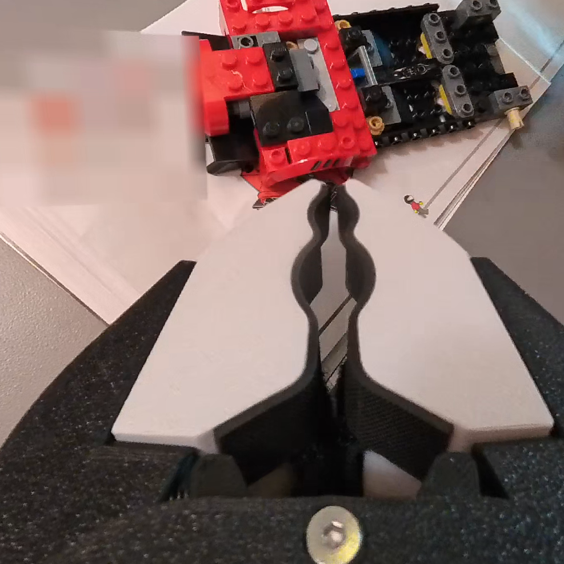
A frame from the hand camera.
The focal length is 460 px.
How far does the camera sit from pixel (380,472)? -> 145mm.
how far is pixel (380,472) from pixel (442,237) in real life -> 81mm.
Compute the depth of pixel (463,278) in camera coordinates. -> 87mm.
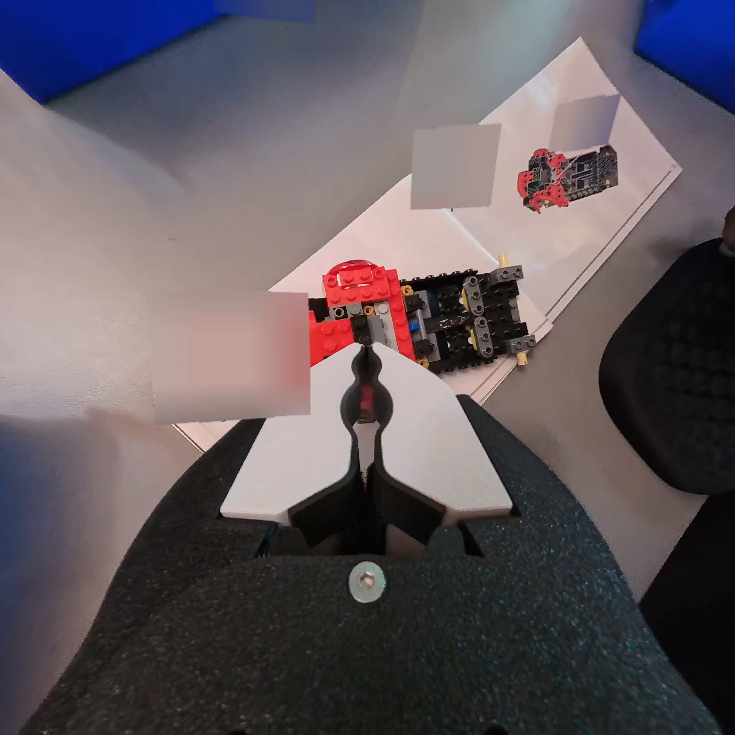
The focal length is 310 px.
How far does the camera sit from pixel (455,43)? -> 210mm.
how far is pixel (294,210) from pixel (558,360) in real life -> 186mm.
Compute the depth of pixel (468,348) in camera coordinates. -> 181mm.
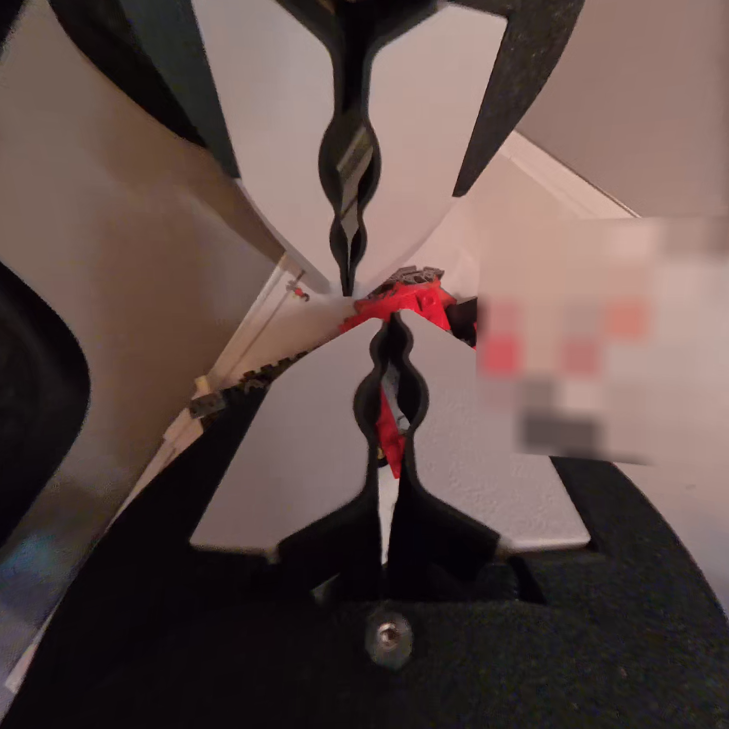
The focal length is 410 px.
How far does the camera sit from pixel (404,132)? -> 98mm.
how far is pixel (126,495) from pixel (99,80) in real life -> 187mm.
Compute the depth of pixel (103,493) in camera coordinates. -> 218mm.
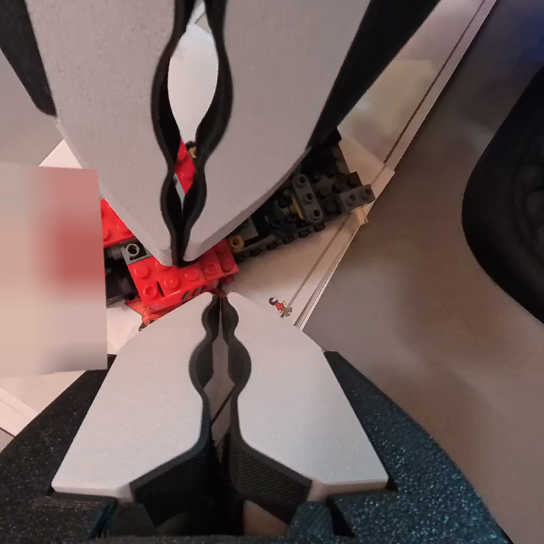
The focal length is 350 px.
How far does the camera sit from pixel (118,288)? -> 128mm.
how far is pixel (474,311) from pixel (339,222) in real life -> 81mm.
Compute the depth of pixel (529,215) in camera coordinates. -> 195mm.
